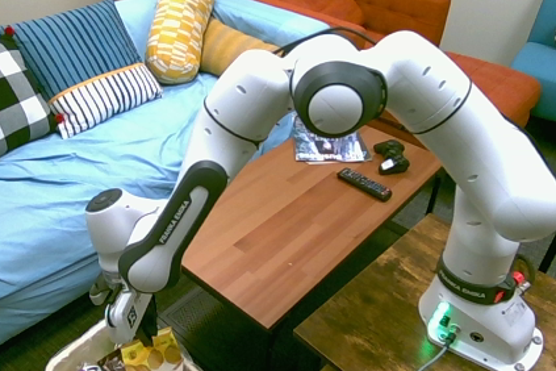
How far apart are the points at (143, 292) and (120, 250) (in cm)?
13.7
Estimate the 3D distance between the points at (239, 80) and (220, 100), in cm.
4.3
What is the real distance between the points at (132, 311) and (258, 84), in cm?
48.4
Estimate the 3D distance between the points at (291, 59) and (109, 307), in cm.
51.5
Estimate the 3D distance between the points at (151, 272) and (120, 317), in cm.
15.3
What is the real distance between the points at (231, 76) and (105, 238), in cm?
35.5
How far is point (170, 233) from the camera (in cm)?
79.7
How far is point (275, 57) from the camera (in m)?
0.753
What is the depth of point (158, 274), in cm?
81.4
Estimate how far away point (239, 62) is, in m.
0.759
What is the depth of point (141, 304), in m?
0.983
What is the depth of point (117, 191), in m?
0.902
